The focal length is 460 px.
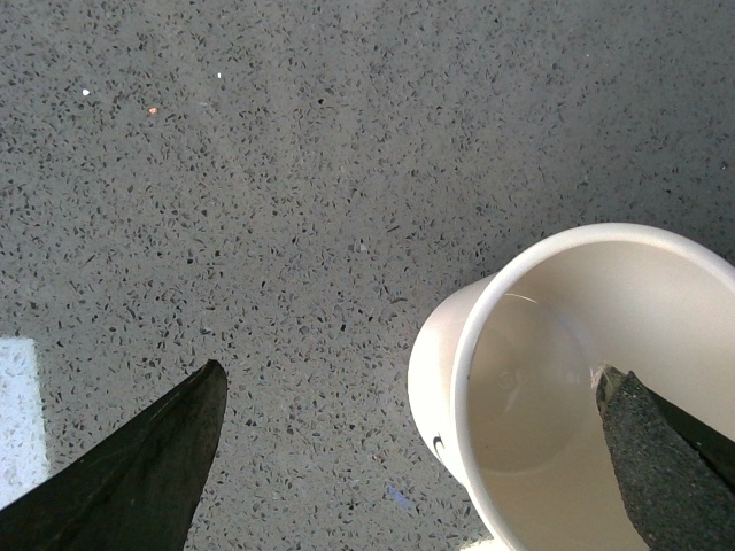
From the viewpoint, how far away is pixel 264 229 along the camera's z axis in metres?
0.197

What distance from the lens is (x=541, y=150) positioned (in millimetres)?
214

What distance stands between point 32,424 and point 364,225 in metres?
0.155

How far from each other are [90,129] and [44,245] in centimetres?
5.3

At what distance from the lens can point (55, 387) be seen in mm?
181

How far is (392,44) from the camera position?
21.5 centimetres

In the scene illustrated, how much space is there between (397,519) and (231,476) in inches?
2.76

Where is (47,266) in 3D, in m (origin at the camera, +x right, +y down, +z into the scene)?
(-0.131, -0.006, 0.187)

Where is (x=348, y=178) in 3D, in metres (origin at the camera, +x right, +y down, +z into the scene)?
(-0.008, -0.046, 0.203)

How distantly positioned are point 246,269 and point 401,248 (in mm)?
67

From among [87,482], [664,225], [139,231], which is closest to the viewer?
[87,482]

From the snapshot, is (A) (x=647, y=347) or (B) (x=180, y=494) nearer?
(B) (x=180, y=494)

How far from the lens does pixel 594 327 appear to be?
0.603 ft

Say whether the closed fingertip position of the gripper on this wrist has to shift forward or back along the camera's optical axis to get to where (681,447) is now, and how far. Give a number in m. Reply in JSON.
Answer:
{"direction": "back", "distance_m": 0.026}

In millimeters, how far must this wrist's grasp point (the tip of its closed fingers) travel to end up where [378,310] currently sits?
96

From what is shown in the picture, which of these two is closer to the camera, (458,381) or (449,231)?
(458,381)

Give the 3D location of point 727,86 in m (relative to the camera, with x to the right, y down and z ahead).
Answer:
(0.181, -0.098, 0.228)

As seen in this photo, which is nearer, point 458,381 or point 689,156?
point 458,381

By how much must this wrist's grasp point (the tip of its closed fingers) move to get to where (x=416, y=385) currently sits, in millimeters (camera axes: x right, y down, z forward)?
(10, 17, 69)

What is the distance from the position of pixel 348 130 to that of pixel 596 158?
0.118 metres

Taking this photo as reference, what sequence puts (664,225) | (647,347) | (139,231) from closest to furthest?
(647,347), (139,231), (664,225)

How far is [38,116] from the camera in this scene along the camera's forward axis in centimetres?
19.5

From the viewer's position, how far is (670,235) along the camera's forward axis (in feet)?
0.376

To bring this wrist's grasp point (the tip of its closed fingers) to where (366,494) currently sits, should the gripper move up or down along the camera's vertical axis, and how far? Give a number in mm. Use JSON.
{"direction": "down", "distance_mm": 66}

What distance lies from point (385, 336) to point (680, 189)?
0.160 metres

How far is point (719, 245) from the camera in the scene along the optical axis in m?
0.217

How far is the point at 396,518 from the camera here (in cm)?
18.7
